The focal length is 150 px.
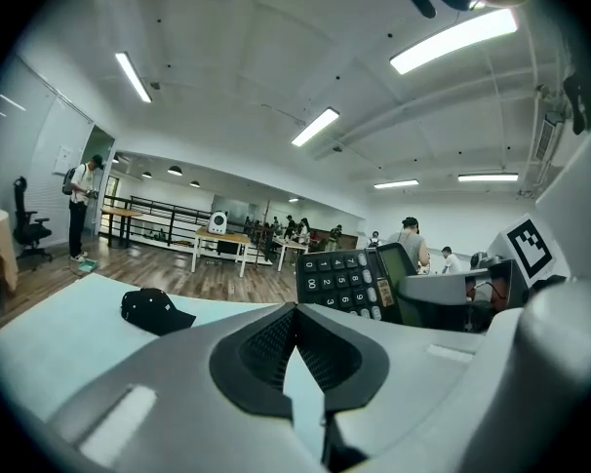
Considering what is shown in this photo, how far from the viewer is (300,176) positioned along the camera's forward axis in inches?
156.49

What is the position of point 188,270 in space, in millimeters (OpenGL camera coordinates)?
(-1903, -620, -2266)

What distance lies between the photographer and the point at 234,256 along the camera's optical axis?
371.0cm

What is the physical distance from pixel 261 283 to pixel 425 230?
468.6 centimetres

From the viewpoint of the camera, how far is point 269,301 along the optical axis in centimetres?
207.3

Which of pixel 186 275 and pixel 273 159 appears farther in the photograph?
pixel 273 159

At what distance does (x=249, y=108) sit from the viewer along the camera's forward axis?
2.510 meters

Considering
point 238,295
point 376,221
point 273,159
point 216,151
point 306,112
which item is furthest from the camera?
point 376,221

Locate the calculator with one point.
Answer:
(347, 283)

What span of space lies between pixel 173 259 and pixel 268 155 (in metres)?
3.305

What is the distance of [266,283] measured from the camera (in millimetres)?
2727

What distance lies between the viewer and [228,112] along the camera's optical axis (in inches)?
104.12

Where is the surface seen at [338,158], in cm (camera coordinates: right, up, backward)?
(122.1, 219.6, -374.1)

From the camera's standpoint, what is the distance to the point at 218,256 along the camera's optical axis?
3.349 m

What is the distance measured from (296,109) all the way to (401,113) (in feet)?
6.443

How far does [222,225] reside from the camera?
8.053ft

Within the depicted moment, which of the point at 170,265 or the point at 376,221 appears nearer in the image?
the point at 170,265

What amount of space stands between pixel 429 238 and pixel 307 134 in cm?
429.9
